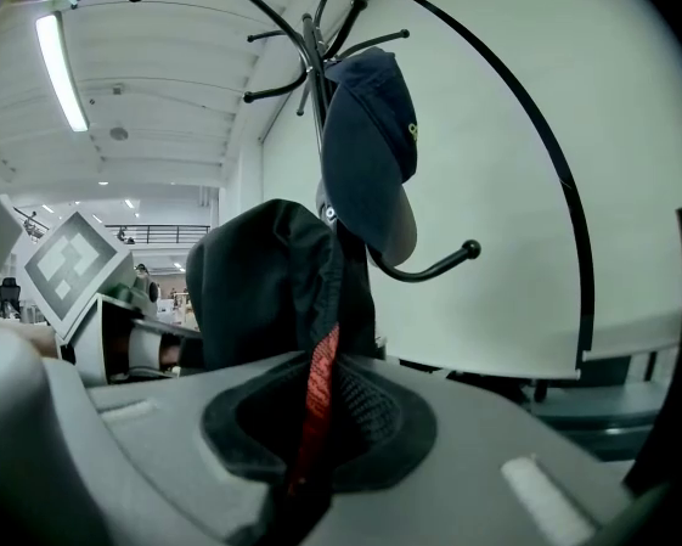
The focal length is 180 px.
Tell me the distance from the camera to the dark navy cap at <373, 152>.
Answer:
~12.2 cm
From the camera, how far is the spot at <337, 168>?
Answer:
~11.3 cm
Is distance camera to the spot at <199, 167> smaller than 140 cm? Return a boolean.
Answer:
False
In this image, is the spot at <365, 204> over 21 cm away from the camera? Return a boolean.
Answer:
False
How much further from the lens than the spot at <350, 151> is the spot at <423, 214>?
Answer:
~37.6 cm
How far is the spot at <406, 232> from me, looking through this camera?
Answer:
~24.8 cm
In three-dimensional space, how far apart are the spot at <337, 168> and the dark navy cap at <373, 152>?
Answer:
~3.5 cm
